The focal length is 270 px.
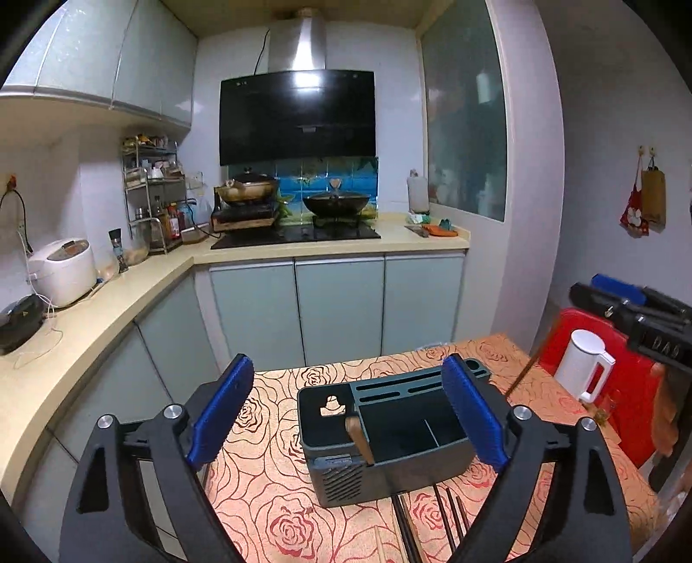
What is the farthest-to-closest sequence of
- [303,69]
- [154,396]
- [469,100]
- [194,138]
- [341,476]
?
[194,138], [303,69], [469,100], [154,396], [341,476]

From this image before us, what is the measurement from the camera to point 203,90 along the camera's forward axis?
1.098 m

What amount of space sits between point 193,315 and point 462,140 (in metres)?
1.408

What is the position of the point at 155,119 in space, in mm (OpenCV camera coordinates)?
(-888, -781, 815)

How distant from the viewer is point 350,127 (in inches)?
48.25

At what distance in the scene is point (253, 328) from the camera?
1128 millimetres

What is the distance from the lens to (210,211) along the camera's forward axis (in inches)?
53.72

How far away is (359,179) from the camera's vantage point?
145.4 cm

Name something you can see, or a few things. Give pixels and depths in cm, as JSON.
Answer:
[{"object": "dark grey-green utensil holder", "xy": [389, 438], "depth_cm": 26.2}, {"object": "bench", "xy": [277, 498], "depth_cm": 26.1}]

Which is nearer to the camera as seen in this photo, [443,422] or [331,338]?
[443,422]

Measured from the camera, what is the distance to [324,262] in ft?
3.433

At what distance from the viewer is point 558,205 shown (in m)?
0.766

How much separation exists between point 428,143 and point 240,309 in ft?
4.463

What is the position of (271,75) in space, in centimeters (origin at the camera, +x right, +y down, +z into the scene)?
(-39.0, -111.9, 104.1)

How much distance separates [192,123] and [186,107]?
125 mm

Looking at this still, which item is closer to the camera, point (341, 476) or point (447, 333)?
point (341, 476)

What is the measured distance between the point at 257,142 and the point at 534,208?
1318mm

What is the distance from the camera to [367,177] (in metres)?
1.455
